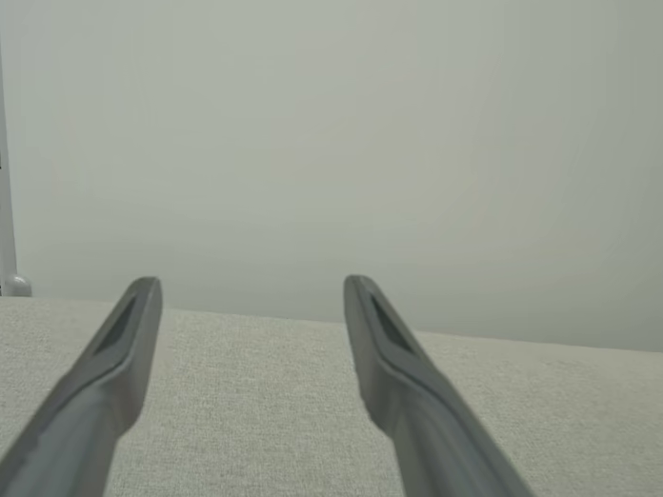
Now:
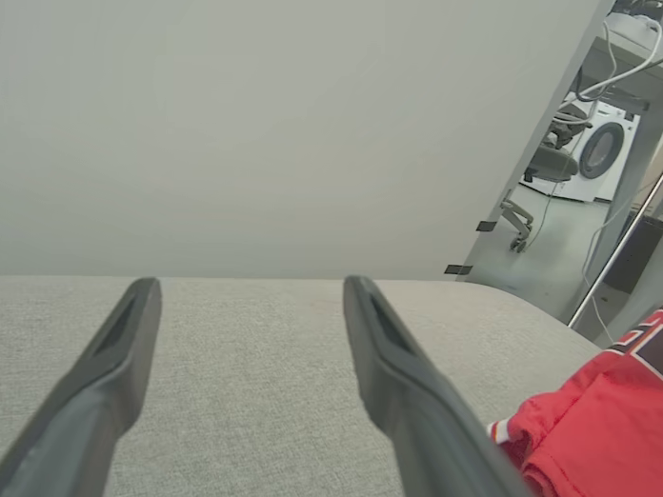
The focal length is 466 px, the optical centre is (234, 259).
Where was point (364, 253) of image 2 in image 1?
[595, 322]
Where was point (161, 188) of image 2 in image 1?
[389, 253]
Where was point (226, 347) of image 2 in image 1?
[474, 389]
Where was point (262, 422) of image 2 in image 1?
[516, 450]
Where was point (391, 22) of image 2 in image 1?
[623, 98]
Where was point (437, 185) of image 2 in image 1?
out of view
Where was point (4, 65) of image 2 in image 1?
[276, 159]
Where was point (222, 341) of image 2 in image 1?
[469, 384]
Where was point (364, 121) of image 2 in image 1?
[595, 190]
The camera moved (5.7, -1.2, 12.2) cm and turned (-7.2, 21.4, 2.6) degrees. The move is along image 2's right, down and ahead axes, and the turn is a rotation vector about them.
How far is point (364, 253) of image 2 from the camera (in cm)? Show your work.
In image 1: (595, 322)
Lens distortion: too large to triangulate
Depth by eye ≈ 77.5 cm
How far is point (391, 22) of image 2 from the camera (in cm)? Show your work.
In image 1: (623, 98)
Lens distortion: too large to triangulate
Depth by eye ≈ 58.5 cm
